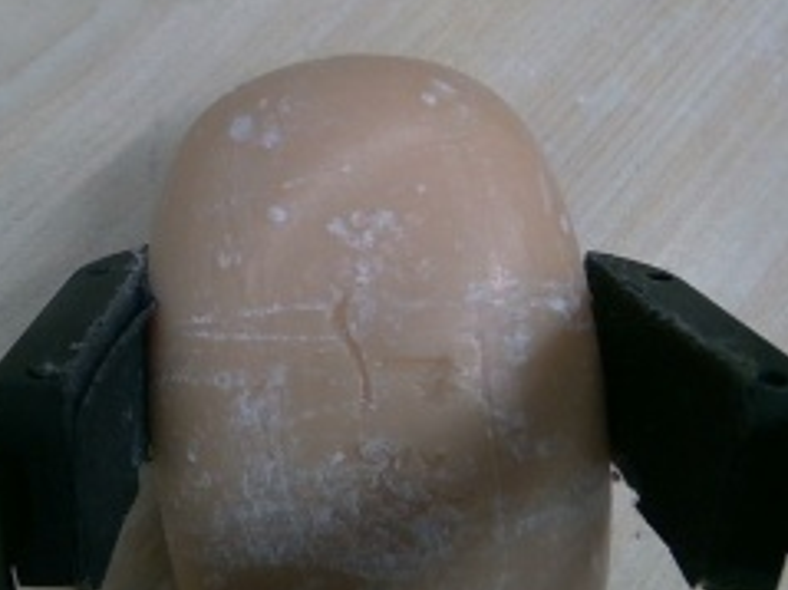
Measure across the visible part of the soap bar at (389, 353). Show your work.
Physical size ≈ 5.3 cm
Endpoints: (154, 358), (596, 350)
Apparent size = √((596 - 154)² + (358 - 350)²) = 442 px
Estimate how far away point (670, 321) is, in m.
0.078
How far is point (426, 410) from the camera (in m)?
0.077
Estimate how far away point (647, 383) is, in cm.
8.1
